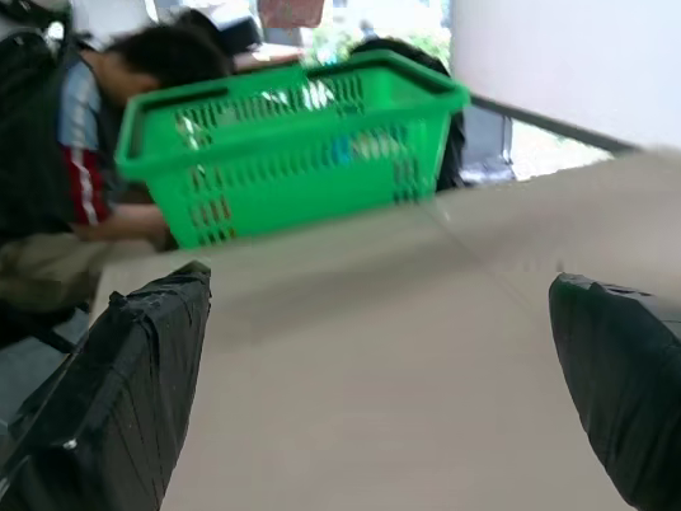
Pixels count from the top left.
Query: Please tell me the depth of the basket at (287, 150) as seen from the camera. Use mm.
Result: 573 mm
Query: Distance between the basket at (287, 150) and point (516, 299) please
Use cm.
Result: 29.7 cm
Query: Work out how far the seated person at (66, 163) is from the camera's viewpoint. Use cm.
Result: 92.1 cm
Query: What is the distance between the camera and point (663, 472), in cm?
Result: 6.9 cm
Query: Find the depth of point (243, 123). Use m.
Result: 0.837 m
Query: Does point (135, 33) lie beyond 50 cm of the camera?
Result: Yes
